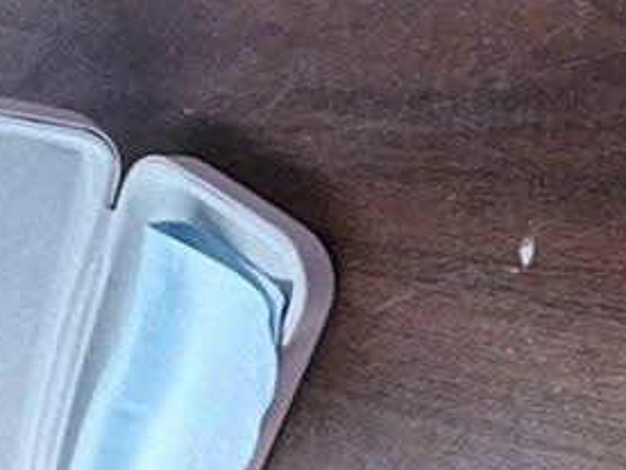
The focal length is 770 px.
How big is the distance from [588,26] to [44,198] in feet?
0.47

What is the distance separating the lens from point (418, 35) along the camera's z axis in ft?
0.55

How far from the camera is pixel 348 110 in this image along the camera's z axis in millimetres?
181

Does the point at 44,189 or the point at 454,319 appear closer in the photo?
the point at 454,319

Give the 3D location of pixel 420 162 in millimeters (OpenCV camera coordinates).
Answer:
(24, -16, 169)

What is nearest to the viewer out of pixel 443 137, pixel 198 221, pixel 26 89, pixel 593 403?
pixel 593 403

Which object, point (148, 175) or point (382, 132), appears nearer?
point (382, 132)

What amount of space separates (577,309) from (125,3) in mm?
169

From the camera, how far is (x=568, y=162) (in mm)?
147

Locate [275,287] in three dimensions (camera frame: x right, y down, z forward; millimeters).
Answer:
(-9, 12, 183)

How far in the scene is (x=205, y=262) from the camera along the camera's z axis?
0.19m

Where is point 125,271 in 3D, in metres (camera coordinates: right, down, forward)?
(-0.052, 0.010, 0.211)

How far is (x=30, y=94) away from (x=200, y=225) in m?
0.12

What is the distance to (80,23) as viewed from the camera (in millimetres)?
251

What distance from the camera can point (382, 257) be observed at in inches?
6.90

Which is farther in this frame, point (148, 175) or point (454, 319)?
point (148, 175)

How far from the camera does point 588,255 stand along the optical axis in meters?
0.14

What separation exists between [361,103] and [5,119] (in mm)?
89

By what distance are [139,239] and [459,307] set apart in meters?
0.09

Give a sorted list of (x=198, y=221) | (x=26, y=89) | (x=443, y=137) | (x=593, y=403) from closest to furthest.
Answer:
(x=593, y=403) < (x=443, y=137) < (x=198, y=221) < (x=26, y=89)

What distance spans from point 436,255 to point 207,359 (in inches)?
2.68

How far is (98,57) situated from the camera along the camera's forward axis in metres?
0.24

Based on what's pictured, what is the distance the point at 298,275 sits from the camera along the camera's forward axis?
0.17 metres
